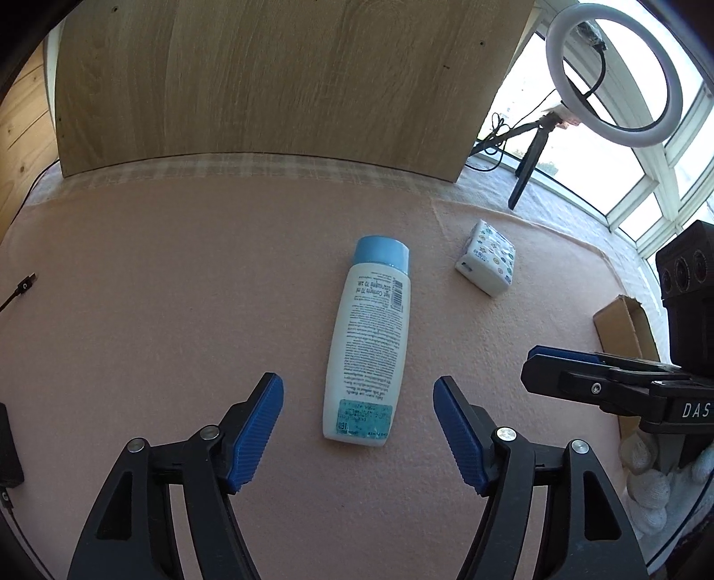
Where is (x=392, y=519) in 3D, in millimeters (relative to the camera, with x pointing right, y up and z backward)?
(21, -132, -129)

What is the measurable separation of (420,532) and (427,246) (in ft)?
0.787

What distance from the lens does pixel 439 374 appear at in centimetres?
18.9

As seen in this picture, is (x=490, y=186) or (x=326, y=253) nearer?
(x=326, y=253)

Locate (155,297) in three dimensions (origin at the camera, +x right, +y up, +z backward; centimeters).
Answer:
(-14.0, 0.4, -15.3)

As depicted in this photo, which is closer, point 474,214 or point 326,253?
point 326,253

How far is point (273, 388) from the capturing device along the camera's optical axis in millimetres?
105

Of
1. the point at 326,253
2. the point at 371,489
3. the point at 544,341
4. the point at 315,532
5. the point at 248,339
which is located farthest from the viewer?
the point at 544,341

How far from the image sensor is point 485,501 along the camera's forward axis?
147 millimetres

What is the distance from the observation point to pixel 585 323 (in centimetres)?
29.7

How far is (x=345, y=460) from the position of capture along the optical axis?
14.3cm

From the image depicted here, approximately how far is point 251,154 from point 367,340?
9.56 inches

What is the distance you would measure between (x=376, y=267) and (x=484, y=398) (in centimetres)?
13.2

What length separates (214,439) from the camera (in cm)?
6.9

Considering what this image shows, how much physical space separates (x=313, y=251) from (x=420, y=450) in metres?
0.165

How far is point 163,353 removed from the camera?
13.8 cm

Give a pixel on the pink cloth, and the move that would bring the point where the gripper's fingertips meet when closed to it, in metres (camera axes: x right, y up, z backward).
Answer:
[179, 312], offset (-0.118, 0.029, -0.023)

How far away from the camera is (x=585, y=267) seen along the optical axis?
391 mm
